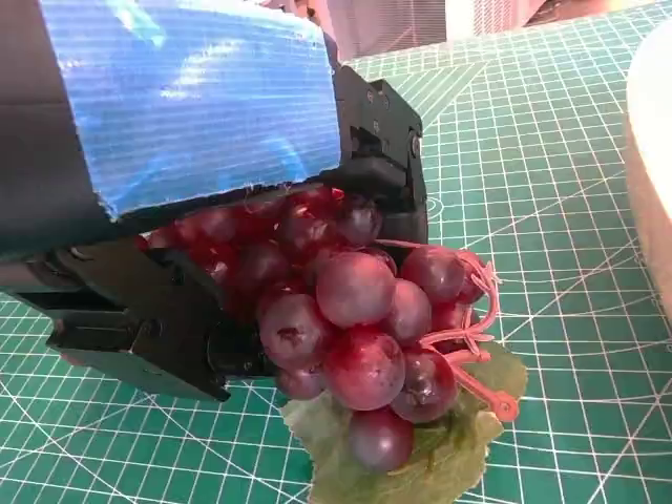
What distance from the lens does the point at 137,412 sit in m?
0.169

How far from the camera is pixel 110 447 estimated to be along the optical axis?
6.32 inches

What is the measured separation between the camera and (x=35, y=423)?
0.581 feet

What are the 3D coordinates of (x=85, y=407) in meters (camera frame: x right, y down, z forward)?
(-0.108, 0.066, 0.177)

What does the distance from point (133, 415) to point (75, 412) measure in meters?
0.031

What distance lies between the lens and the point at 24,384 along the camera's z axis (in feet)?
0.636

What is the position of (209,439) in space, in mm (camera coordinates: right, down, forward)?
(-47, 69, 153)

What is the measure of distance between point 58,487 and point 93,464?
1.4 cm

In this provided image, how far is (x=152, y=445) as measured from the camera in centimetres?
15.7

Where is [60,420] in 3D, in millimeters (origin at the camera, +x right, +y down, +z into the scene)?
(-118, 71, 175)

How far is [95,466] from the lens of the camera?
15.7 cm

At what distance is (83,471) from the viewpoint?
6.15 inches

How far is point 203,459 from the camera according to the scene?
148mm

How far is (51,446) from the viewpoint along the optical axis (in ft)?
0.548
